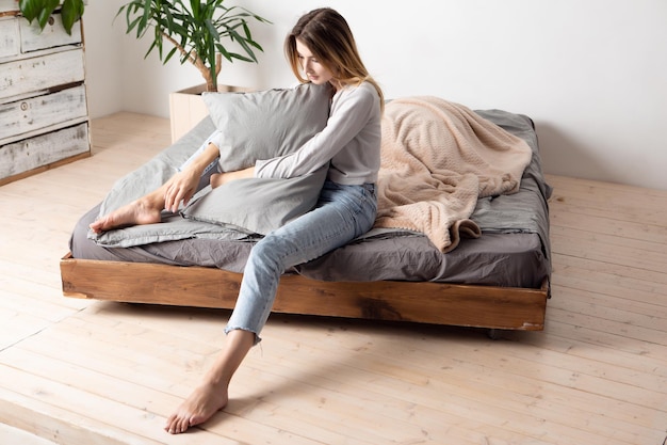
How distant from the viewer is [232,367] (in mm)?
2305

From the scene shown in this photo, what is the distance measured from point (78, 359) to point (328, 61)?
3.91ft

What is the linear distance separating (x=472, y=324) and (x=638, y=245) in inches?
46.1

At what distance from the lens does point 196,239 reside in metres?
2.70

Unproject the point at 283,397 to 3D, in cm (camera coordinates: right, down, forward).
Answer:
(-14, 49, 235)

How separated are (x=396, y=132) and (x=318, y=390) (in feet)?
4.50

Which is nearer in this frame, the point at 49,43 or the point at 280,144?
the point at 280,144

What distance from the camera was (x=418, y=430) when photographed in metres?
2.20

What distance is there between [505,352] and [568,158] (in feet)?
6.32

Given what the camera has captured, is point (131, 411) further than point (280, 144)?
No

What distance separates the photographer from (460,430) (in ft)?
7.23

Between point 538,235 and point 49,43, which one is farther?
point 49,43

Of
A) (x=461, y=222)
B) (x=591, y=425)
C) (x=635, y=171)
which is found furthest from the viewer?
(x=635, y=171)

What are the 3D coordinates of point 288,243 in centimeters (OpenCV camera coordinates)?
(-14, 6, 250)

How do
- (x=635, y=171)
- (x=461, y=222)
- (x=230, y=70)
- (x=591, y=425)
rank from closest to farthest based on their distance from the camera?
(x=591, y=425) → (x=461, y=222) → (x=635, y=171) → (x=230, y=70)

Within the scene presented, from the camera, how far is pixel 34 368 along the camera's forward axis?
8.16 ft

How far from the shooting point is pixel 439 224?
267 cm

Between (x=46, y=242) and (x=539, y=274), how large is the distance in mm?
1973

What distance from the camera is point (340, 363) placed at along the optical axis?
254 cm

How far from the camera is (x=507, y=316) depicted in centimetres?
259

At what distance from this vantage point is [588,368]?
8.26 ft

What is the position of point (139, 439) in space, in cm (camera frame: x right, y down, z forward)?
(-50, 56, 216)

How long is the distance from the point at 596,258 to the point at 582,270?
0.47ft
